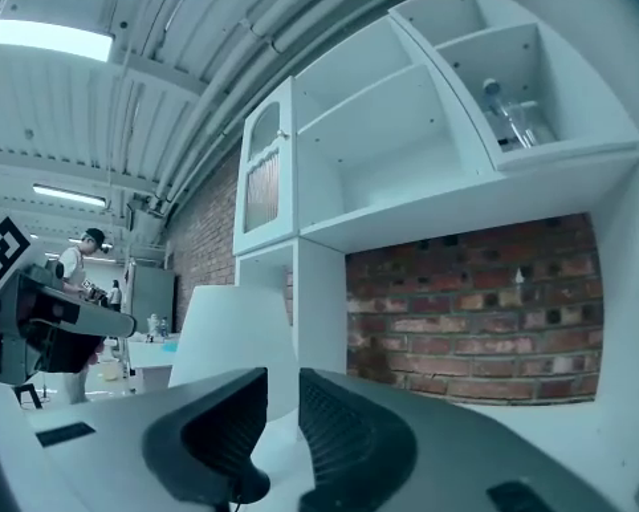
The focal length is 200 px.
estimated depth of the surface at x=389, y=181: 24.0 inches.
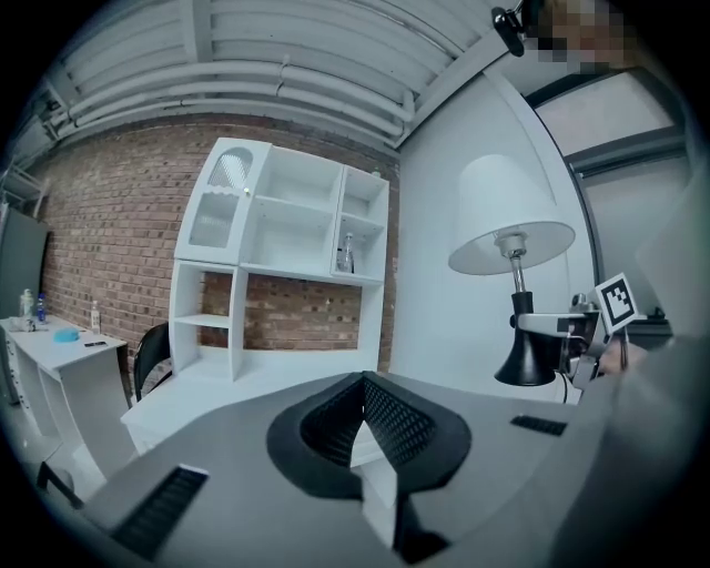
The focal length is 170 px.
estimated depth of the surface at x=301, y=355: 35.4 inches.
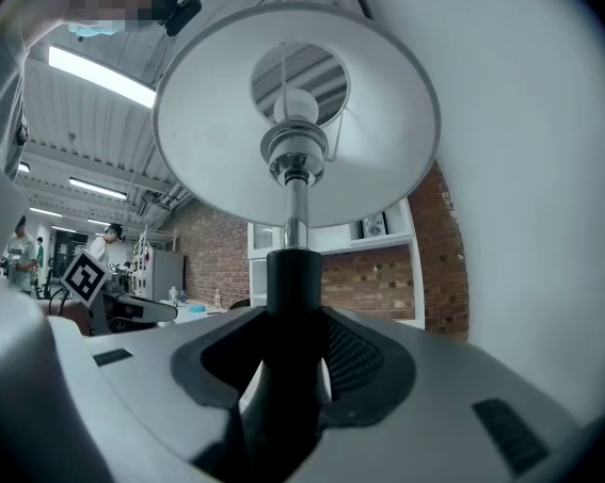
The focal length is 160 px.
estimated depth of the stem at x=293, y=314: 3.6 inches.
